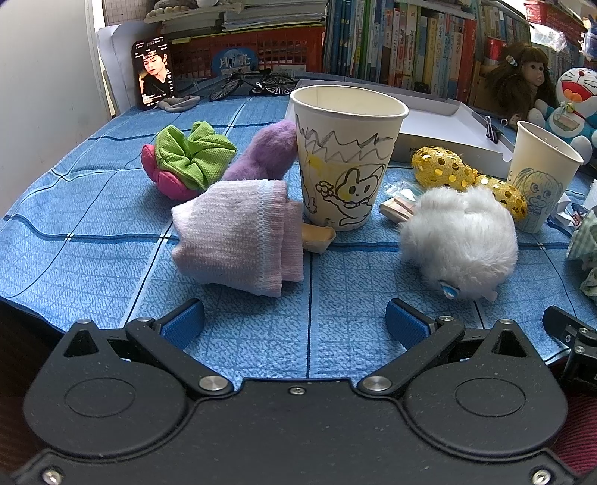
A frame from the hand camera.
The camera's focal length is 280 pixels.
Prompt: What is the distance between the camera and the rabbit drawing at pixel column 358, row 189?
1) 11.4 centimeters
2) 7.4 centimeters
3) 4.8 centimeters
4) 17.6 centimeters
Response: 4

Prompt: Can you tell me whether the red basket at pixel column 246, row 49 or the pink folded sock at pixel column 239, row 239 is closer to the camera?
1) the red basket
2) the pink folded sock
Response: 2

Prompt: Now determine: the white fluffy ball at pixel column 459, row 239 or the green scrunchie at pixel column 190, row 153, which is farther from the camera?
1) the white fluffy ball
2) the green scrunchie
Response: 2

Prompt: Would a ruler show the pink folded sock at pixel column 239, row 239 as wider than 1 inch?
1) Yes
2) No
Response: 1

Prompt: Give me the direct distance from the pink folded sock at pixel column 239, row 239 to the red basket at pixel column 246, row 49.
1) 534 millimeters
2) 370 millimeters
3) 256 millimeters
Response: 1

